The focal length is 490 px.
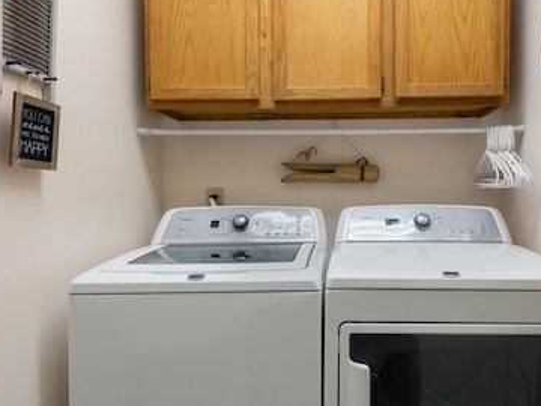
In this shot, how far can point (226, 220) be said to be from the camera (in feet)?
6.89

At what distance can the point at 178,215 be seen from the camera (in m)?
2.14

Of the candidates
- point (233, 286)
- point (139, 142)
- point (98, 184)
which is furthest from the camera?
point (139, 142)

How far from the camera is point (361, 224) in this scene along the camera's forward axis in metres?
2.01

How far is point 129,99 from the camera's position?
7.13ft

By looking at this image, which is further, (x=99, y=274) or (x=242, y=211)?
(x=242, y=211)

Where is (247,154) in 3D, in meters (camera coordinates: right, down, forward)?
(-0.10, -0.24, 2.48)

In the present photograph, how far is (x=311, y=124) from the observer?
242 centimetres

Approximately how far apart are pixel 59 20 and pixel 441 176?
166 centimetres

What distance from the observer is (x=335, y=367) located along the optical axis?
1339 millimetres

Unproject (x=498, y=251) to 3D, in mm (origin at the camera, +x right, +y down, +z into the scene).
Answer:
(817, 175, 1668)

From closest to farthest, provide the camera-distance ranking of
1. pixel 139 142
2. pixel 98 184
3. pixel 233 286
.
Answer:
pixel 233 286, pixel 98 184, pixel 139 142

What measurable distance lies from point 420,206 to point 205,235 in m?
0.90

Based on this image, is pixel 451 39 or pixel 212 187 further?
pixel 212 187

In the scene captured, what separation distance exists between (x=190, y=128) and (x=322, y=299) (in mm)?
1417

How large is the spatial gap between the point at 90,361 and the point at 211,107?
3.88ft

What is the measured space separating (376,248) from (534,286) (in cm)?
64

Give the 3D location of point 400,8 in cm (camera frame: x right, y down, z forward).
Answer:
(53, -78, 198)

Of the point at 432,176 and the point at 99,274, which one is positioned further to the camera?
the point at 432,176

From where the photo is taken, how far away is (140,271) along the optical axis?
5.00 ft

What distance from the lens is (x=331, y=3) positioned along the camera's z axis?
6.65 ft

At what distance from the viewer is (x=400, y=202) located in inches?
92.3

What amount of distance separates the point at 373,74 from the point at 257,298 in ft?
3.60
